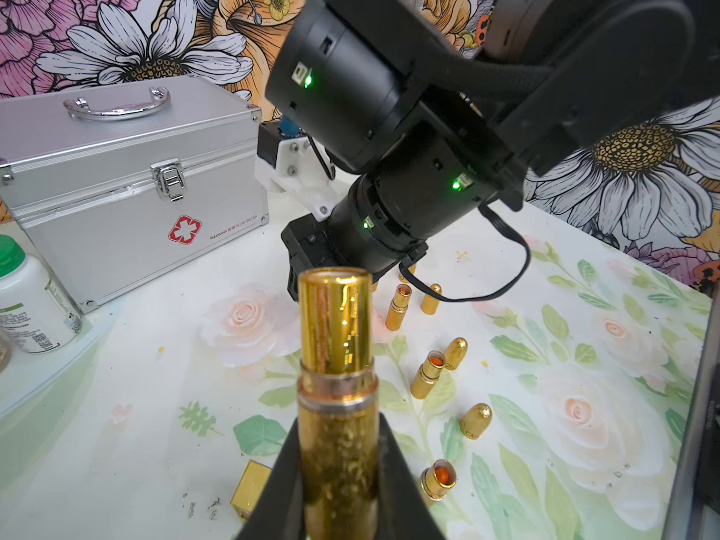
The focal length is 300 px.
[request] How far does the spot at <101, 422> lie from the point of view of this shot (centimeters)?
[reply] 25.6cm
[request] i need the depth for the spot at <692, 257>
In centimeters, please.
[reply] 54.8cm
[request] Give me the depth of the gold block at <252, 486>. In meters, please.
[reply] 0.181m
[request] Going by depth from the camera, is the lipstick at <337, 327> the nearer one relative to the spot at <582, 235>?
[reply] yes
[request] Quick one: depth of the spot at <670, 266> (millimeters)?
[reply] 575mm
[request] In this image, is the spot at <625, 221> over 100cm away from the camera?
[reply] no
